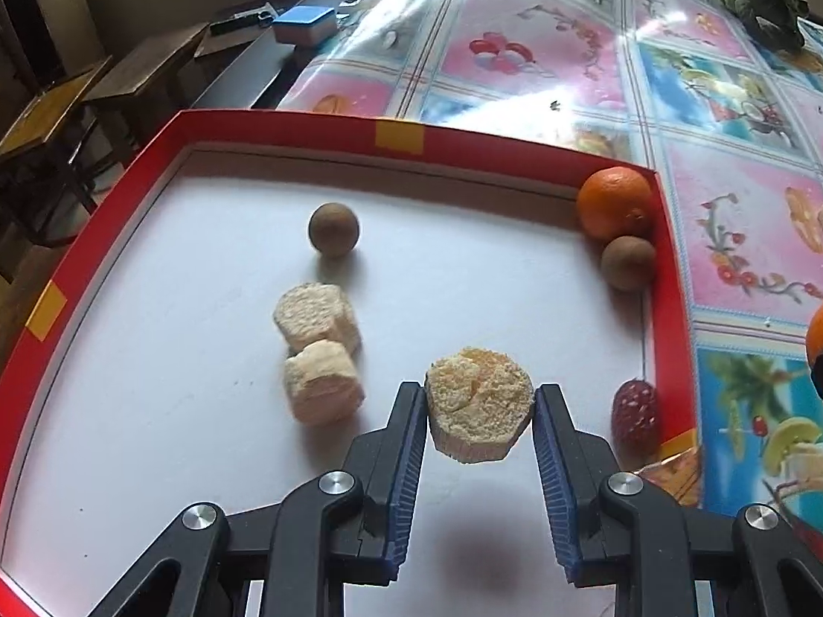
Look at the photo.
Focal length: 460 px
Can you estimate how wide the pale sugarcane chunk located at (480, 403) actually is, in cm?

2.6 cm

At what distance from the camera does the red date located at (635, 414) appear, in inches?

5.6 in

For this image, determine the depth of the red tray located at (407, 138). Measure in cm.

20.9 cm

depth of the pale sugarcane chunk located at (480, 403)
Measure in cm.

11.2 cm

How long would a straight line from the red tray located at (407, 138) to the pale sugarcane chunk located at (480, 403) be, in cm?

14.4 cm

